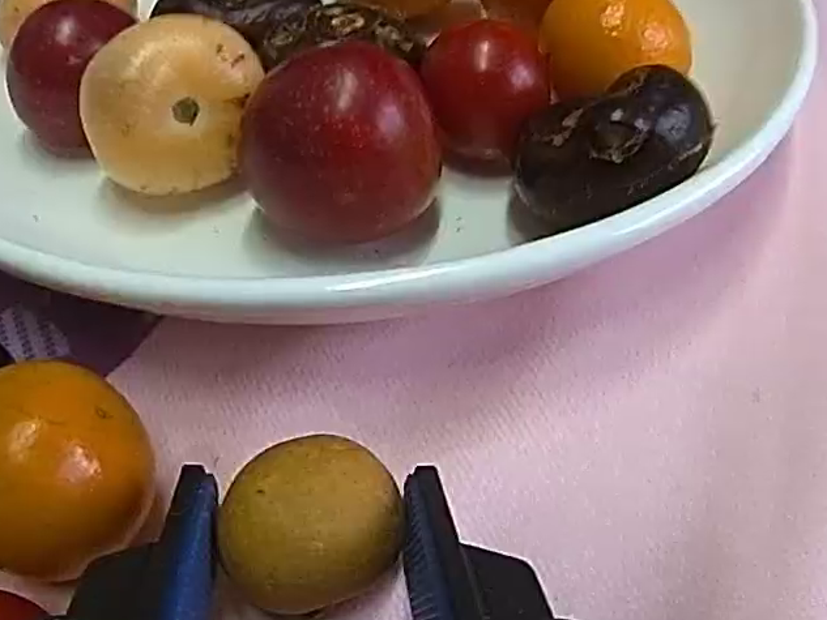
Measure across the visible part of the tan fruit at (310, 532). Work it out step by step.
True size ≈ 2.7 cm
Opposite edges: (294, 439), (325, 611)
Size in pixels = √((325 − 294)² + (611 − 439)²) = 175 px
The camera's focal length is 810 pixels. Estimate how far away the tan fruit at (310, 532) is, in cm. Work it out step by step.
Depth = focal length × true size / size in pixels = 810 × 2.7 / 175 = 12.5 cm
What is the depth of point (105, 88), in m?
0.166
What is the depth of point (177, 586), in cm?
9.0
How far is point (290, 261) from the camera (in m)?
0.165
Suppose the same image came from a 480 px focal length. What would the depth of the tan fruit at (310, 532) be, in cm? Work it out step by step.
Depth = focal length × true size / size in pixels = 480 × 2.7 / 175 = 7.4 cm
